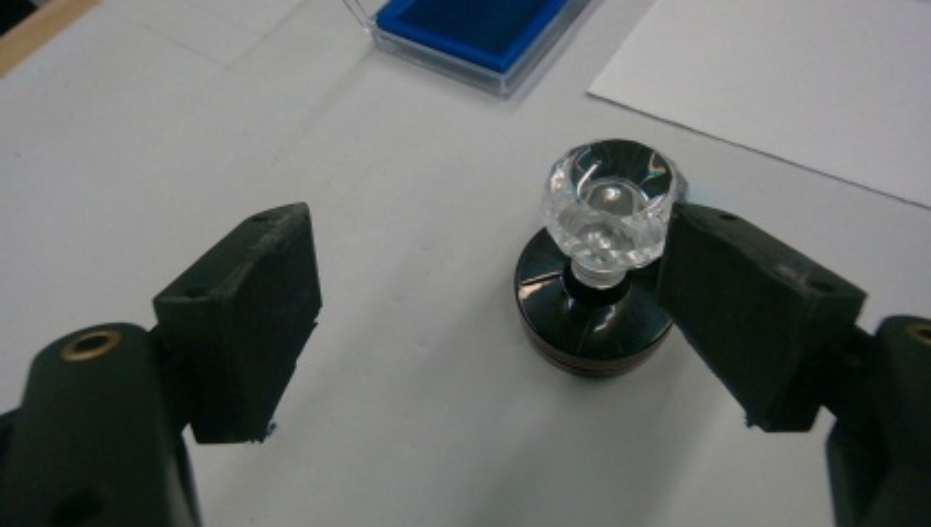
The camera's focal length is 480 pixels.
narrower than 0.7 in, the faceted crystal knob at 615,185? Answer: no
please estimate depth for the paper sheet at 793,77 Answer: roughly 20.2 cm
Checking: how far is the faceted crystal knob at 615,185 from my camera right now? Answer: roughly 11.2 cm
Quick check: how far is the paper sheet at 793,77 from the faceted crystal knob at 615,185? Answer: roughly 15.1 cm
